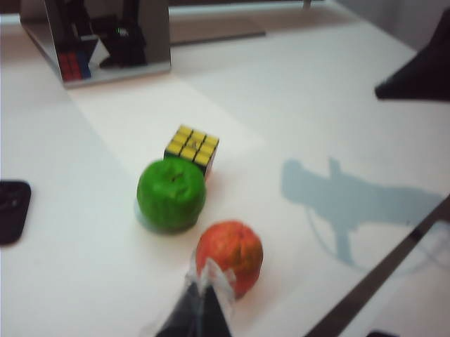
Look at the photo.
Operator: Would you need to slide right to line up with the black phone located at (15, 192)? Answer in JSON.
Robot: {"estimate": false}
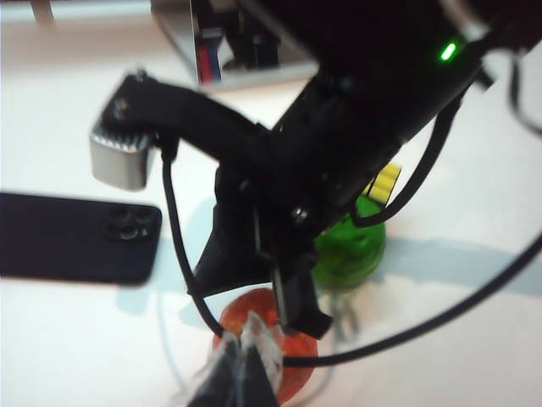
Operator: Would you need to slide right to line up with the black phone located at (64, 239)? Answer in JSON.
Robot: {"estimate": false}
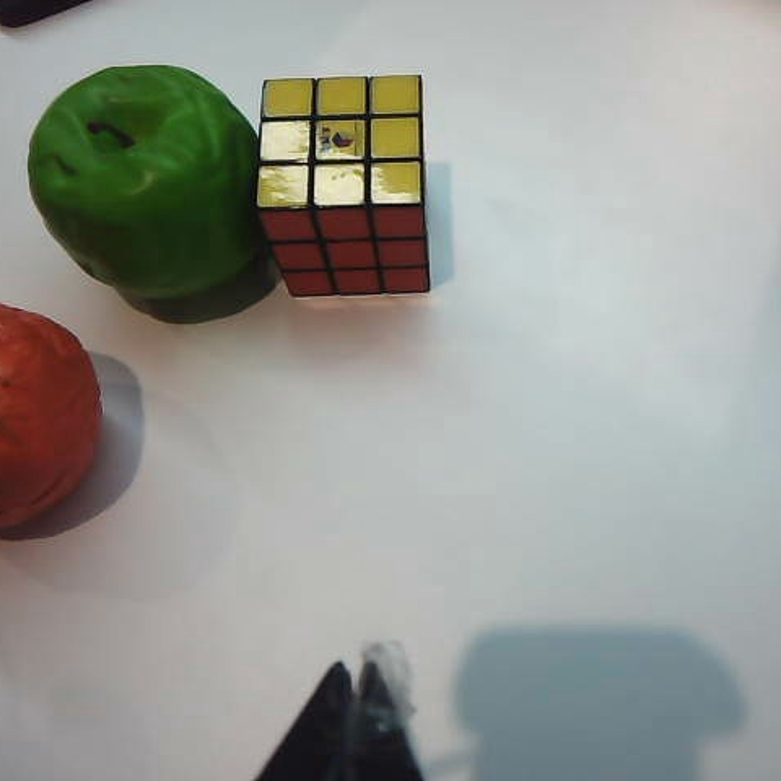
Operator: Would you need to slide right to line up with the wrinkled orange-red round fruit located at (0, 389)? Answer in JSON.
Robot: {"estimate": false}
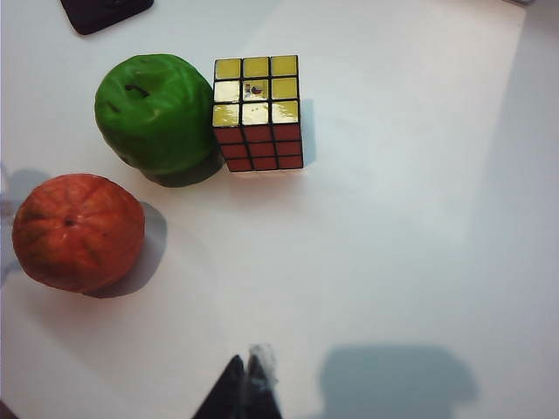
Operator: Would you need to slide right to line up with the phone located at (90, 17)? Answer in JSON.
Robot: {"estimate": false}
